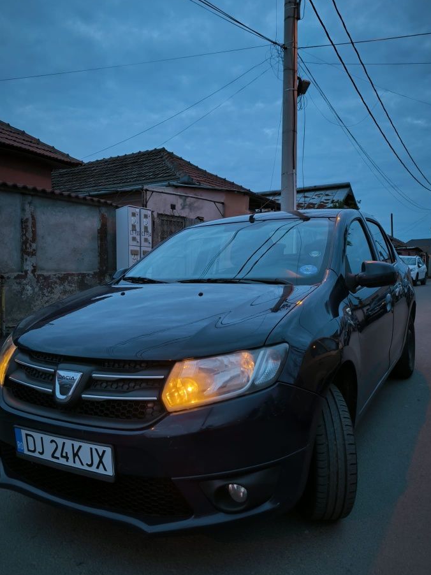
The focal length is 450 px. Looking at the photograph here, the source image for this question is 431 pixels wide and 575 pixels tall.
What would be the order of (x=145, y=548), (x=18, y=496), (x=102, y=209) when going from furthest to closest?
(x=102, y=209) > (x=18, y=496) > (x=145, y=548)

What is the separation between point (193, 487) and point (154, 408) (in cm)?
29

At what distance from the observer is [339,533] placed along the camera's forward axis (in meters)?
1.91

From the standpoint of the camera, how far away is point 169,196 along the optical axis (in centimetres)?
1194

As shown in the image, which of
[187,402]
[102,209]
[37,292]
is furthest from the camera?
[102,209]

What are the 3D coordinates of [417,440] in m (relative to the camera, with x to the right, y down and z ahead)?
(1.33, 1.01, 2.94)

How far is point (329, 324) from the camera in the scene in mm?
1976

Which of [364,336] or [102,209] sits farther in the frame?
[102,209]

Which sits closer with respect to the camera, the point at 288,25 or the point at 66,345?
the point at 66,345

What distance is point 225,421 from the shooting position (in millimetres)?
1493

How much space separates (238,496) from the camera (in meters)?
1.55

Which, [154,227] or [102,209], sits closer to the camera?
[102,209]

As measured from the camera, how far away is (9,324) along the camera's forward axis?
6947 millimetres

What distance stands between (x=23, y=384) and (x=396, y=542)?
168 centimetres

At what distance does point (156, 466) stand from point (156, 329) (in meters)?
0.50

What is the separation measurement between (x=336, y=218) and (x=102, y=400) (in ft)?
6.21

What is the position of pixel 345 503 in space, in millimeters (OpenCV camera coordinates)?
(539, 900, 1854)

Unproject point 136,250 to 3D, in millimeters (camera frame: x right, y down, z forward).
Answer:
(-1649, -782, 9324)

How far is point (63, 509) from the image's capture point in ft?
5.43

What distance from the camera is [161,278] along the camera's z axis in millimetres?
2804

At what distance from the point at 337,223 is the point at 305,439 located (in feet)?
4.99

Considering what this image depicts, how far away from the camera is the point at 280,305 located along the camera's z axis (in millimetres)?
1902

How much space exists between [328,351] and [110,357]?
89 cm
